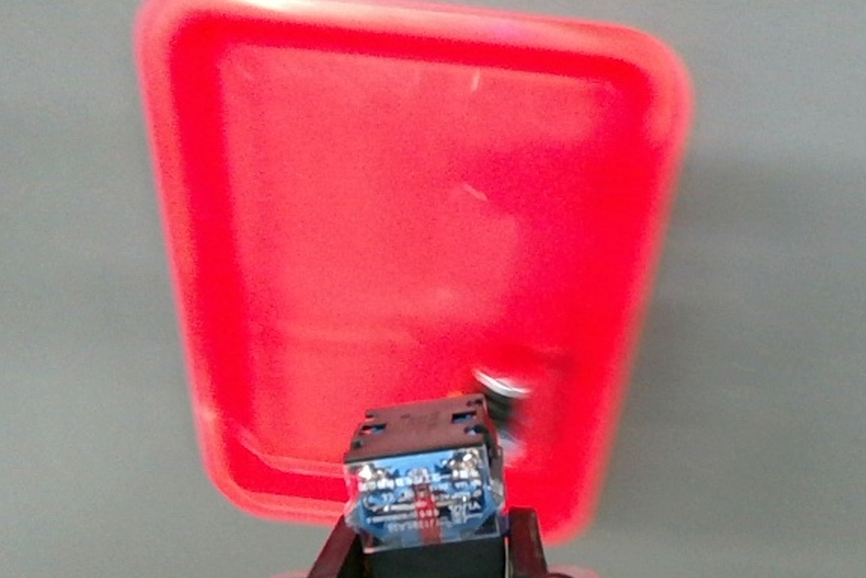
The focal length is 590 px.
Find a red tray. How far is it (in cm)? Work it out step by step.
Position in the image: (415, 193)
Opposite edges: (167, 239), (647, 295)
Span in pixels = sqrt((647 - 167)**2 + (295 - 239)**2) = 483 px
Actual span ~ 27.2 cm
Distance from the camera = focal length * actual span / span in pixels = 590 * 27.2 / 483 = 33.2 cm
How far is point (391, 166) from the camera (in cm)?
32.4
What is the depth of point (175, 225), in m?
0.327
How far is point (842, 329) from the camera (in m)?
0.358
